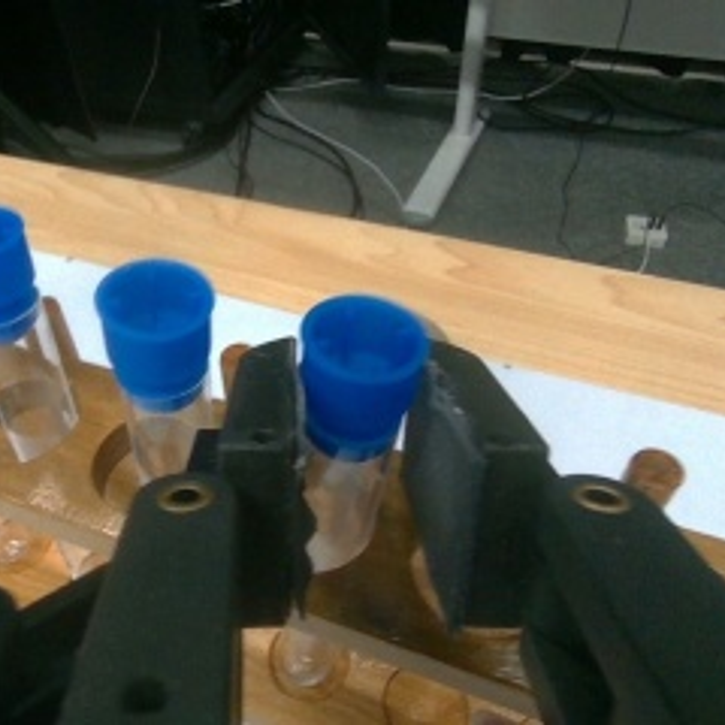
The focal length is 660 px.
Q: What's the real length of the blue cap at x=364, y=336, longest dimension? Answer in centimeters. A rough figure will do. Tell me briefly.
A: Probably 2 cm.
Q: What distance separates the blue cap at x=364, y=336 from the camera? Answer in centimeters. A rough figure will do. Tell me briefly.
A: Maybe 8 cm.
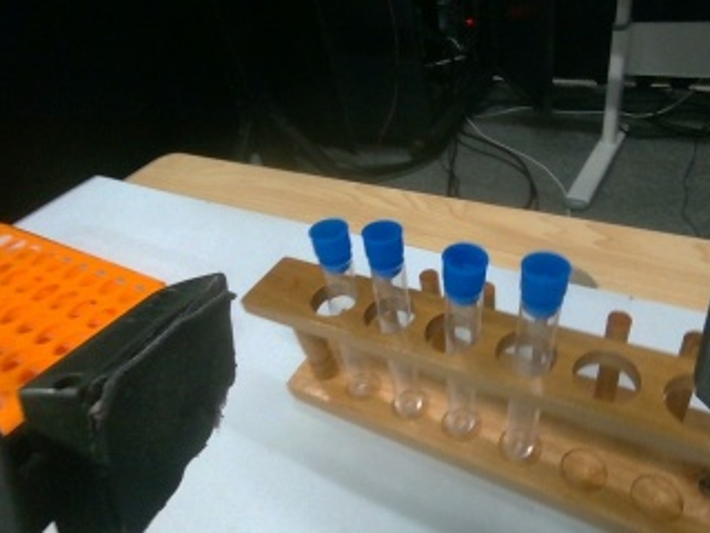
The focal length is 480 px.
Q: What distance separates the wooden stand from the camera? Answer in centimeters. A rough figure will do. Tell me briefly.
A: Maybe 21 cm.
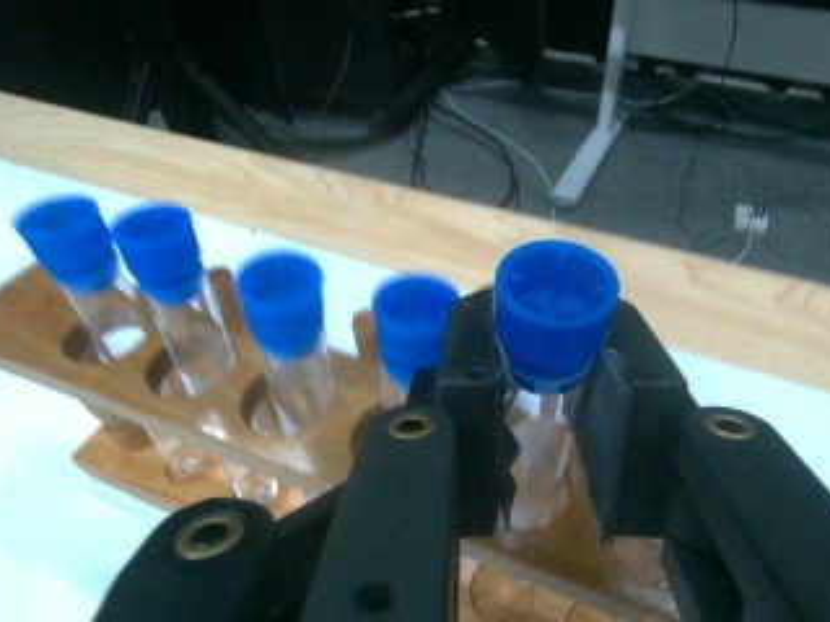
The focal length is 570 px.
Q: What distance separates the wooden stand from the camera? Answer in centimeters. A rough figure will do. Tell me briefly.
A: Maybe 15 cm.
